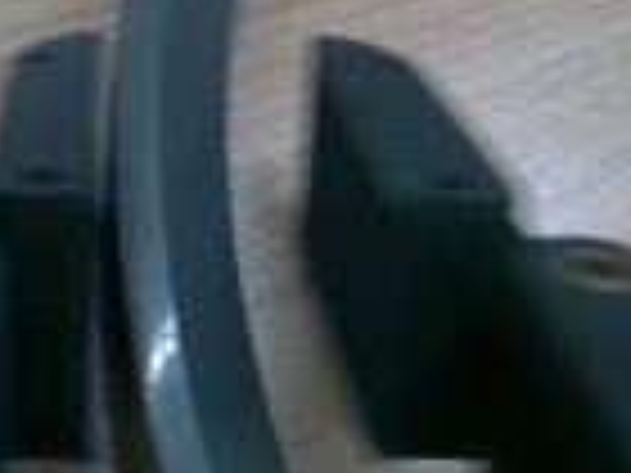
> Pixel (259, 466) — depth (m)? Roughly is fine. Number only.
0.08
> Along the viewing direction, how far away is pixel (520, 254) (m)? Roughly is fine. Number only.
0.08
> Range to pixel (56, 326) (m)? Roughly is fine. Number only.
0.08
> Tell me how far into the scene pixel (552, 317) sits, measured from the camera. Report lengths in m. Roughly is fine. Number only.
0.07
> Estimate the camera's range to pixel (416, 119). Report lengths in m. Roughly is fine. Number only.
0.09
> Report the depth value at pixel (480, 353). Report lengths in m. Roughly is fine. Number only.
0.08
